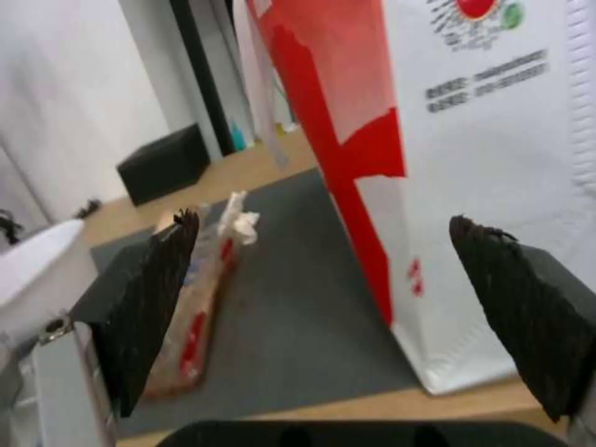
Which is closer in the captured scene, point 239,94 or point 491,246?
point 491,246

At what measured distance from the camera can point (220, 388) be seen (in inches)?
11.72

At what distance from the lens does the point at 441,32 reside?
6.24 inches

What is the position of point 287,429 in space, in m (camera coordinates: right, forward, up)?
(-0.002, 0.049, -0.025)

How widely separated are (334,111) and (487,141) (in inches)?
3.62

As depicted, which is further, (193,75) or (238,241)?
(193,75)

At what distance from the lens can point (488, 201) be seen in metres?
0.181

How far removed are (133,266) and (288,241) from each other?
0.352 m

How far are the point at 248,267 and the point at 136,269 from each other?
34.3cm

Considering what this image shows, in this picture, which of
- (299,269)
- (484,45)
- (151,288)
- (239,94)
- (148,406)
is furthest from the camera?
(239,94)

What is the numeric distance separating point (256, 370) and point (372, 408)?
0.118 metres

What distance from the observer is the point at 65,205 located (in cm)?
103.4

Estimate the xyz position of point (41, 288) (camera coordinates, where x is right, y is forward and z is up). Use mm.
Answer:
(-358, 420, -67)

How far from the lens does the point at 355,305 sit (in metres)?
0.313

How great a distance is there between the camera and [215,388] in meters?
0.300

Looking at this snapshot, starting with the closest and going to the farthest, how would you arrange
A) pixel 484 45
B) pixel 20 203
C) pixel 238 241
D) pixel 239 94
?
pixel 484 45, pixel 238 241, pixel 20 203, pixel 239 94

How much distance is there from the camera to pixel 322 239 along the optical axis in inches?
16.28

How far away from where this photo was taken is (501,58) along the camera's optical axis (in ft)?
0.516

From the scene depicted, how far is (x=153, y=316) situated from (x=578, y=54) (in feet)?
0.697

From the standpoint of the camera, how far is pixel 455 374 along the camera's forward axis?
0.224 metres

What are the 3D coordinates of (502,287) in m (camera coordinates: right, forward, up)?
(0.065, 0.095, -0.015)

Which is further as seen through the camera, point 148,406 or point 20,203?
point 20,203

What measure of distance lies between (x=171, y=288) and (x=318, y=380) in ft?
0.651
